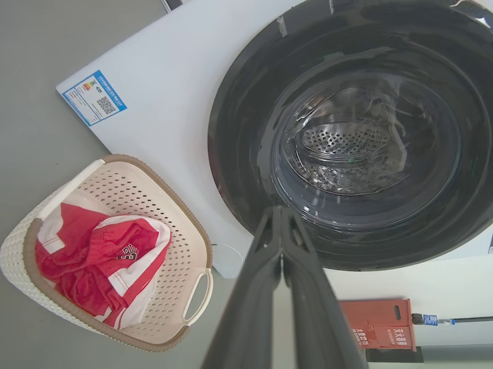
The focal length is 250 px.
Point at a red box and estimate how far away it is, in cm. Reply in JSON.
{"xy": [379, 319], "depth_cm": 142.2}
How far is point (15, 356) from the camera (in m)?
0.324
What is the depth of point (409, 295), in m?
1.438
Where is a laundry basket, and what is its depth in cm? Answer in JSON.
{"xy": [119, 182], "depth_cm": 44.5}
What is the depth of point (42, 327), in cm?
36.3
